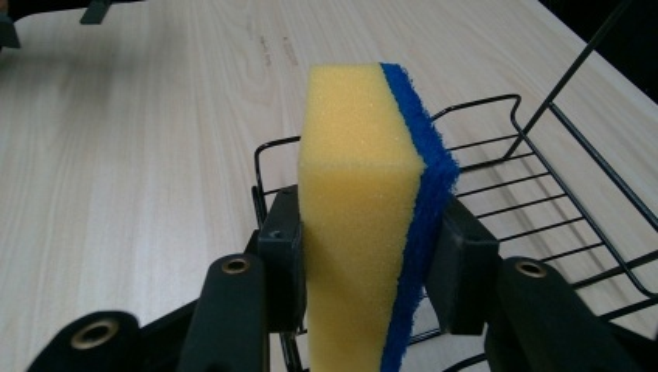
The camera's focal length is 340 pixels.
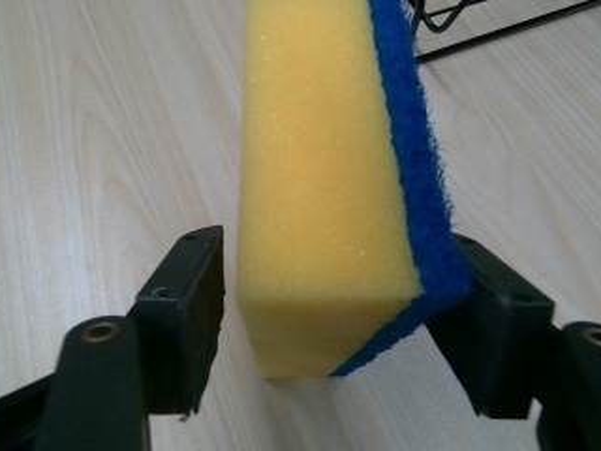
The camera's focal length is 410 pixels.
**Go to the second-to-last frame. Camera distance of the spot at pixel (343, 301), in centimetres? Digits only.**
9.0

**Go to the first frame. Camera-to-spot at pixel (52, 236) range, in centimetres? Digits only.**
23.7

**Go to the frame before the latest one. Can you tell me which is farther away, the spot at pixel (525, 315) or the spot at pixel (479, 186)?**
spot at pixel (479, 186)

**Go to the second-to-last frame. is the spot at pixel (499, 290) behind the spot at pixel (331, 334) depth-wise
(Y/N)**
N

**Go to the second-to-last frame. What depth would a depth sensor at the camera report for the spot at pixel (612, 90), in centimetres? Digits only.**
32.7

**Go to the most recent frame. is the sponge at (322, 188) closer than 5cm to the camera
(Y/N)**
N

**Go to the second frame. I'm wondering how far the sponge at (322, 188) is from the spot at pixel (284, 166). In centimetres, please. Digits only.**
0.7

